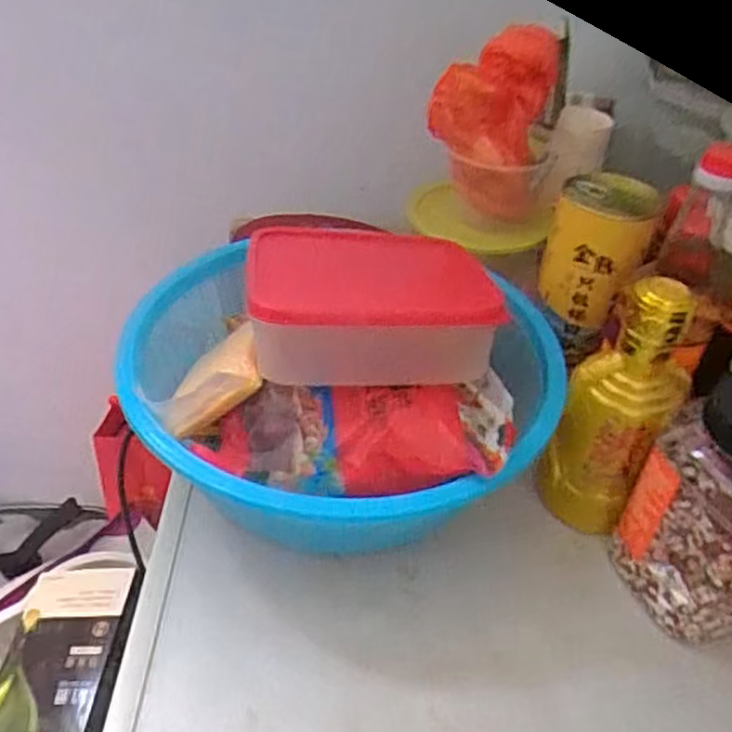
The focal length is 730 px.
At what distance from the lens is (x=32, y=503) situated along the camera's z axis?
1.317 meters

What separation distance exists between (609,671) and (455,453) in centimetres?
18.9

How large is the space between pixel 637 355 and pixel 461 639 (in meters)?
0.233

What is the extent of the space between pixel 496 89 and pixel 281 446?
0.372m

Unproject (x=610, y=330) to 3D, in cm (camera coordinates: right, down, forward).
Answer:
(21.4, -3.1, 63.6)

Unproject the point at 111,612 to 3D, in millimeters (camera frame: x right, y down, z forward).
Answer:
(-248, 240, 710)

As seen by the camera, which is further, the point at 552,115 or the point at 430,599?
the point at 552,115

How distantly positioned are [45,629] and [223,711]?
1.115ft

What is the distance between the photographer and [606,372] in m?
0.521

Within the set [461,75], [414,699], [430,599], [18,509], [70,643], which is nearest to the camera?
[414,699]

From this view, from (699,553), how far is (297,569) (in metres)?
0.276

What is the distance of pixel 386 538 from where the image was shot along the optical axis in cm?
52.5

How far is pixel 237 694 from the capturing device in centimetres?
46.9

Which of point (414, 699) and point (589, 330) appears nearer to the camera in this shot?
point (414, 699)

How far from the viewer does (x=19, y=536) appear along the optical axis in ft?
4.325

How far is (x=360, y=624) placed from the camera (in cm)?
50.3

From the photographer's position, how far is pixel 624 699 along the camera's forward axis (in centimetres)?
48.7

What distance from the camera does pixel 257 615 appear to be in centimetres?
50.2

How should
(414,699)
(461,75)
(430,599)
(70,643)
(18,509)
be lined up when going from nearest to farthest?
1. (414,699)
2. (430,599)
3. (461,75)
4. (70,643)
5. (18,509)

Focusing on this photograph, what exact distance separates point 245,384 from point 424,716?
0.246 m

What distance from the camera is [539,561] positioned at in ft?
1.834

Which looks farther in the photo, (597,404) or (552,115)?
(552,115)

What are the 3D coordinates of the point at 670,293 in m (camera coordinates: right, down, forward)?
(0.203, -0.049, 0.487)
